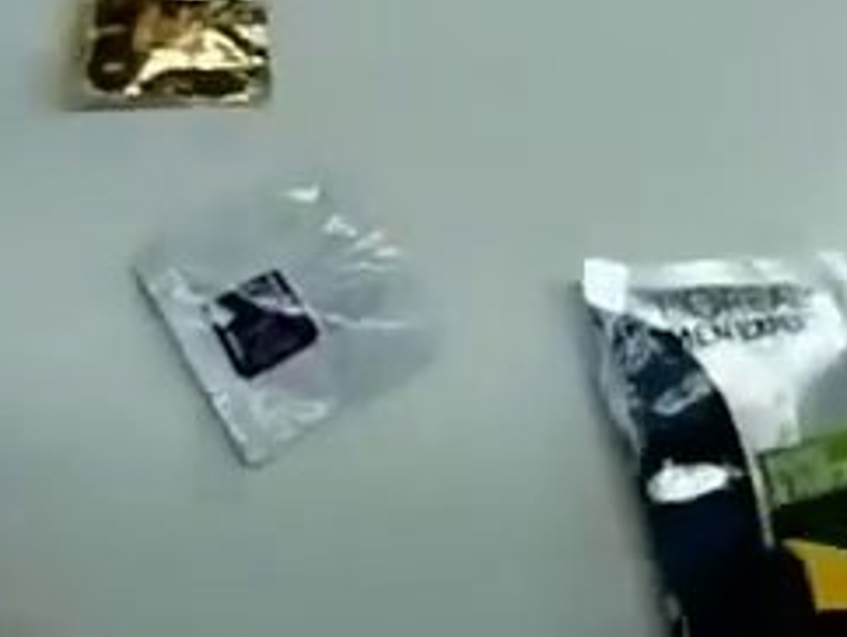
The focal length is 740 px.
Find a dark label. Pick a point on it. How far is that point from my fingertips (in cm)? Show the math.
Where the fingertips would meet: at (361, 507), depth ≈ 12.4 cm
Dark label: at (281, 316), depth ≈ 18.4 cm
Forward = object depth - fingertip depth = 18.4 - 12.4 = 6.0 cm
Right of the fingertips ≈ -2.1 cm
Down from the fingertips ≈ -2.7 cm
Distance = sqrt(forward^2 + right^2 + down^2) = sqrt(6.0^2 + (-2.1)^2 + (-2.7)^2) = 6.9 cm
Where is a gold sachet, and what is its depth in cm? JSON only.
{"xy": [173, 40], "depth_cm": 22.8}
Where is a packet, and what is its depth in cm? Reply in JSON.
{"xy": [754, 470], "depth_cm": 18.1}
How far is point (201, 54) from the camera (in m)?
0.226
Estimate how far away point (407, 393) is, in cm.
18.0
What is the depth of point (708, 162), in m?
0.250
